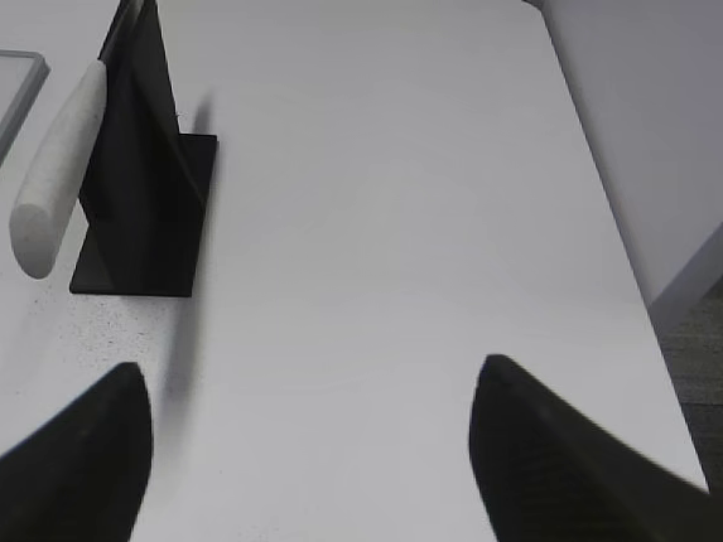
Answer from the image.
> Which direction and how far sideways to align the fingertips with the handle?
Left: 4.2 inches.
> Would moving the gripper 10 inches in its pointing direction leave it still before the handle? Answer yes or no.
No.
